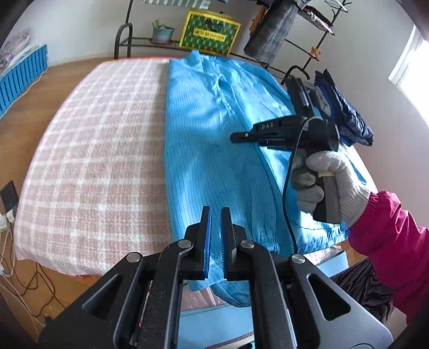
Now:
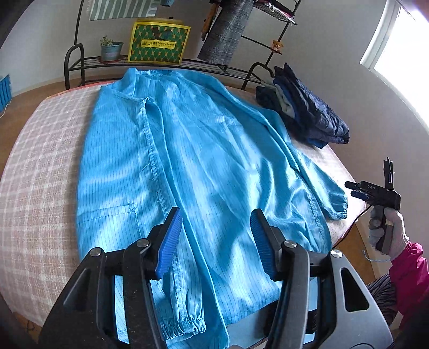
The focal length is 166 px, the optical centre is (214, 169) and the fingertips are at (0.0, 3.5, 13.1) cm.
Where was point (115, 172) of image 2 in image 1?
[201, 122]
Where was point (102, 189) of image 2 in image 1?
[191, 131]
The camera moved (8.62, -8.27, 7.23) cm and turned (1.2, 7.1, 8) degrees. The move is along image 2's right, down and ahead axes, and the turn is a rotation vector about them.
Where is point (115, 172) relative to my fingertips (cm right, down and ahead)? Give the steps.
Same point in image 1: (201, 122)
Lens distortion: too large to triangulate
Depth by eye: about 23.2 cm
Right of the camera: about -15.9 cm
Down from the camera: about 0.5 cm
From the fingertips = (right, down, depth) - fingertips = (-15.9, 0.5, 23.2) - (0.0, 3.5, 13.1) = (-15.9, -3.0, 10.1) cm
Would the fingertips close on that exact spot? no
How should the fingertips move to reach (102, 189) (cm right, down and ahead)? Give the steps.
Same point in image 1: (191, 131)
Lens distortion: too large to triangulate
Depth by eye: about 20.7 cm
Right of the camera: about -17.1 cm
Down from the camera: about 3.1 cm
From the fingertips = (right, down, depth) - fingertips = (-17.1, 3.1, 20.7) - (0.0, 3.5, 13.1) = (-17.1, -0.4, 7.6) cm
Would the fingertips close on that exact spot? no
